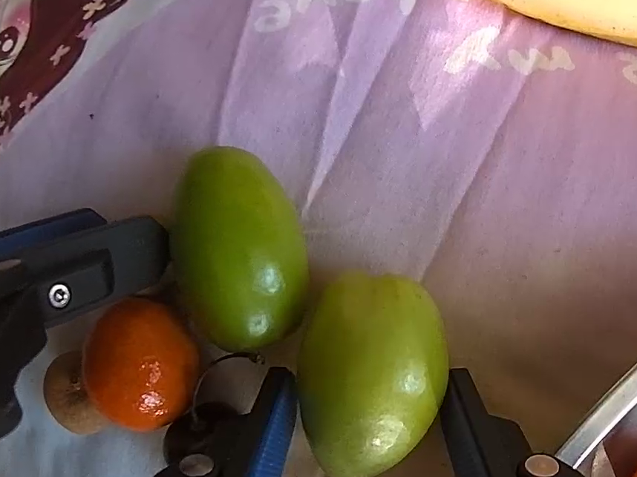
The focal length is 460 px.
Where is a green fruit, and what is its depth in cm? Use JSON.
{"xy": [374, 344], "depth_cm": 9.7}
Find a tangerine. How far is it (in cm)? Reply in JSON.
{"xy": [139, 354], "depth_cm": 10.6}
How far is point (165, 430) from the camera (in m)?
0.128
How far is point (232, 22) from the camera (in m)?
0.138
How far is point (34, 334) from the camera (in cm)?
6.8
